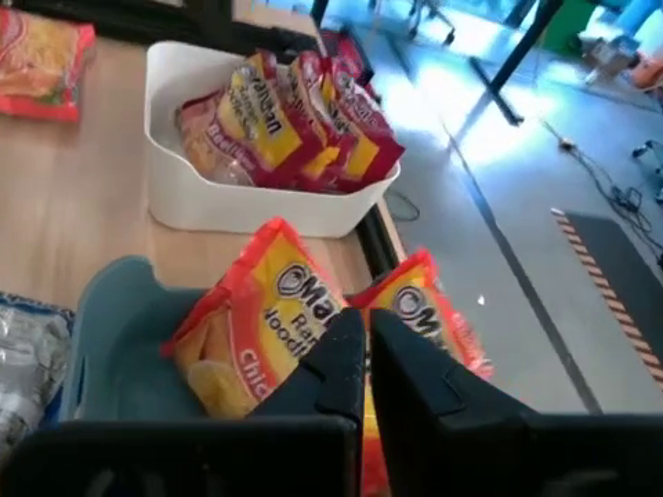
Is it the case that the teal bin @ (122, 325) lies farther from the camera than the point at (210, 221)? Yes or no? No
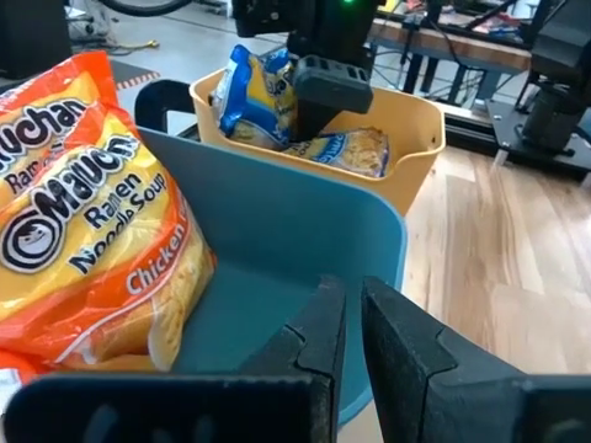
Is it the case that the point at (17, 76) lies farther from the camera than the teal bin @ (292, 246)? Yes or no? Yes
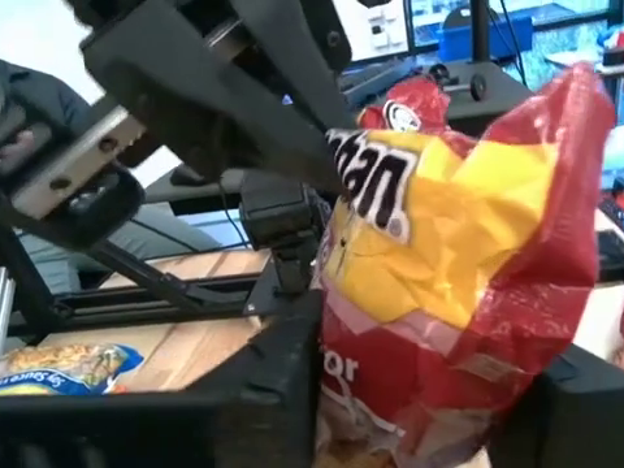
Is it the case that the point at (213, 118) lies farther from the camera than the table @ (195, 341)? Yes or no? No
